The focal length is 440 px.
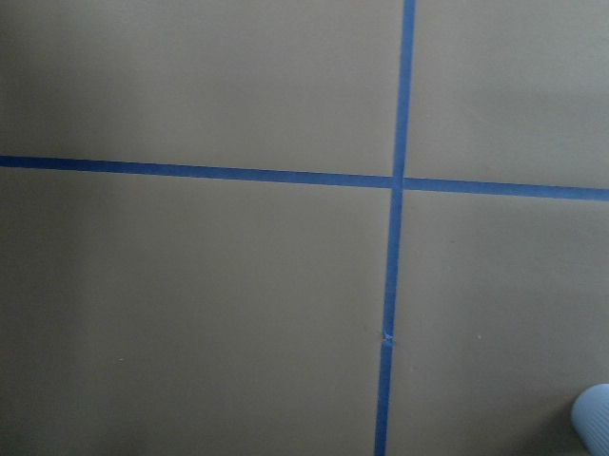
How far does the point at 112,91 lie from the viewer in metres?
0.390

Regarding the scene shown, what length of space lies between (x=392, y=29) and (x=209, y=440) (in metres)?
0.390

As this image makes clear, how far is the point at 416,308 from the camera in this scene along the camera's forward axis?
375 mm

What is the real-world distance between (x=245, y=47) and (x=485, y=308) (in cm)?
30.0

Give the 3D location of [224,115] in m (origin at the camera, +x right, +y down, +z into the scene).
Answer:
(-0.070, -0.099, 0.382)

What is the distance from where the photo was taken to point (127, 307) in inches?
15.72

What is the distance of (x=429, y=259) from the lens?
372 millimetres

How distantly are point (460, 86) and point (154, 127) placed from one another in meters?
0.261

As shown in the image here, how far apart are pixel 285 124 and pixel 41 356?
0.311 metres

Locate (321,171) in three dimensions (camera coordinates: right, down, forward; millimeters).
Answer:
(14, -50, 376)

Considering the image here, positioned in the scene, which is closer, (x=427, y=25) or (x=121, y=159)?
(x=427, y=25)

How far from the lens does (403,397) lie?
380 millimetres

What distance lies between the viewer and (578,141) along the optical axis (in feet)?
1.165

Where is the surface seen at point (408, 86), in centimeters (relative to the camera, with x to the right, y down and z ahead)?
(8.6, -11.9, 36.6)

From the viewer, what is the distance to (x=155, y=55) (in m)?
0.384

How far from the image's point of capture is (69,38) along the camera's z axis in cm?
39.1

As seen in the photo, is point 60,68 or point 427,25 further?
point 60,68

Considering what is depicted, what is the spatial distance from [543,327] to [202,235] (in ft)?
0.980

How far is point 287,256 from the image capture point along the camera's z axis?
38.3 centimetres

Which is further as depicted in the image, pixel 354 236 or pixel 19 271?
pixel 19 271

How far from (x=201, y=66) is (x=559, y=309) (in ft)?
1.192
